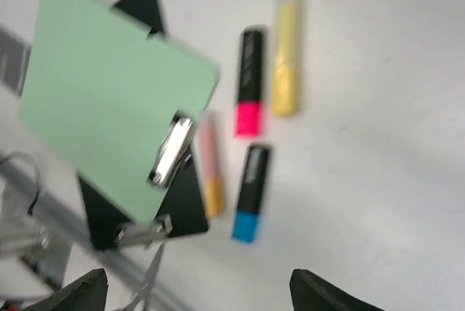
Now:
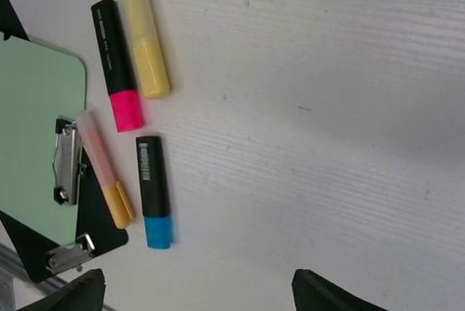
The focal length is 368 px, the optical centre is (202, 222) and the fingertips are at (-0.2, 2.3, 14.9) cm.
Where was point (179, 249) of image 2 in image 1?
[260, 246]
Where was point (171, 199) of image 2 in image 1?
[265, 202]
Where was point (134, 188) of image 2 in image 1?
[232, 186]
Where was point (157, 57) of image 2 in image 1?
[291, 83]
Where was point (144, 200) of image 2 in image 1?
[241, 198]
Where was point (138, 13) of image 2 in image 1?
[288, 45]
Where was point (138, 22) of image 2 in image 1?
[283, 52]
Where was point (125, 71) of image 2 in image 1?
[256, 87]
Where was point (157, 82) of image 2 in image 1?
[284, 103]
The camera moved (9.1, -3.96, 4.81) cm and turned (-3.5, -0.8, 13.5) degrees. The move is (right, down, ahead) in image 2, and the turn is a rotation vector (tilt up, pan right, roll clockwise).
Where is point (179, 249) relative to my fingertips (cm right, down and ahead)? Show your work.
Same point in image 1: (260, 246)
Lens distortion: small
With the camera's turn undone = (260, 246) rotated by (3.5, 0.8, -13.5) degrees = (267, 209)
Parallax in x = 267 - 179 = 88 px
Pixels from centre = 267 - 202 = 65 px
Depth = (focal length · move right - pixels from centre · move ahead) / parallax = (368 · 9.1 - 65 · 4.81) / 88 = (3348.8 - 312.65) / 88 = 3036.15 / 88 = 34.5 cm
Right of the camera = (x - centre x) · depth / focal length = (179 - 202) · 34.5 / 368 = -2.2 cm
Down from the camera = (y - centre y) · depth / focal length = (249 - 222) · 34.5 / 368 = 2.5 cm
Offset = (right, down, depth) - fingertips = (-2.2, 2.5, 34.5) - (-0.2, 2.3, 14.9) = (-2.0, 0.2, 19.6) cm
Would the fingertips close on that exact spot? no
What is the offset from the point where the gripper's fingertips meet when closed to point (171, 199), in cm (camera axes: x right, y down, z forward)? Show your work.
Same point in image 1: (265, 202)
Lens distortion: small
With the camera's turn undone = (265, 202) rotated by (3.5, 0.8, -13.5) degrees = (262, 165)
Parallax in x = 262 - 171 = 91 px
Pixels from centre = 262 - 202 = 60 px
Depth = (focal length · move right - pixels from centre · move ahead) / parallax = (368 · 9.1 - 60 · 4.81) / 91 = (3348.8 - 288.6) / 91 = 3060.2 / 91 = 33.6 cm
Right of the camera = (x - centre x) · depth / focal length = (171 - 202) · 33.6 / 368 = -2.8 cm
Down from the camera = (y - centre y) · depth / focal length = (199 - 222) · 33.6 / 368 = -2.1 cm
Offset = (right, down, depth) - fingertips = (-2.8, -2.1, 33.6) - (-0.2, 2.3, 14.9) = (-2.6, -4.4, 18.7) cm
Would the fingertips close on that exact spot? no
